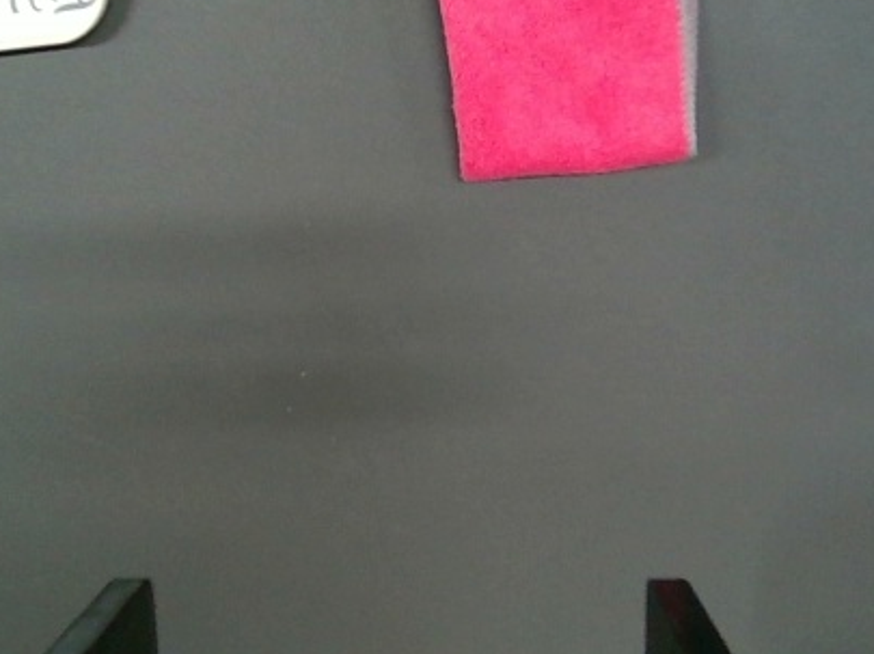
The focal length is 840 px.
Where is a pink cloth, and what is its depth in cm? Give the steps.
Location: (570, 14)
Endpoints: (450, 59), (696, 30)
Size in pixels = √((696 − 450)² + (59 − 30)²) = 248 px
Physical size ≈ 12.1 cm
Depth = focal length × physical size / size in pixels = 840 × 12.1 / 248 = 41.0 cm
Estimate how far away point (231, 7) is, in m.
0.44
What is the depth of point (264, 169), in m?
0.47
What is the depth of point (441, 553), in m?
0.54
